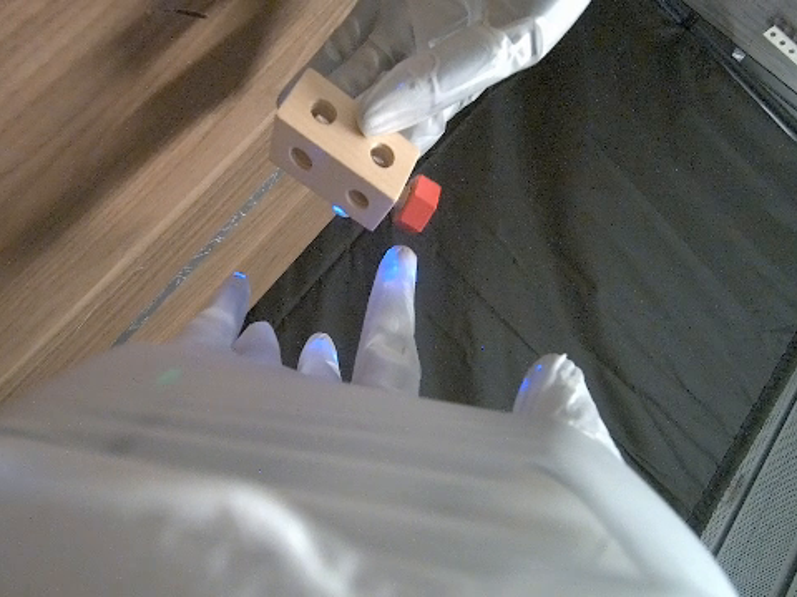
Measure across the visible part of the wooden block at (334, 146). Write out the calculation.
Real size: about 6.3 cm
Edges: (281, 107), (400, 194)
Size in the image = sqrt((400 - 281)^2 + (194 - 107)^2) = 147 px
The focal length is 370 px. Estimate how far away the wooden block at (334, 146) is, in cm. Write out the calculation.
Depth = focal length * real size / size in the image = 370 * 6.3 / 147 = 15.9 cm
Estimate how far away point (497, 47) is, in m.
0.145
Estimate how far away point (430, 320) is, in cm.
65.8
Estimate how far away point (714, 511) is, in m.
0.650
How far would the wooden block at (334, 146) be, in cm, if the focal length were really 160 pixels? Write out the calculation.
Depth = focal length * real size / size in the image = 160 * 6.3 / 147 = 6.9 cm
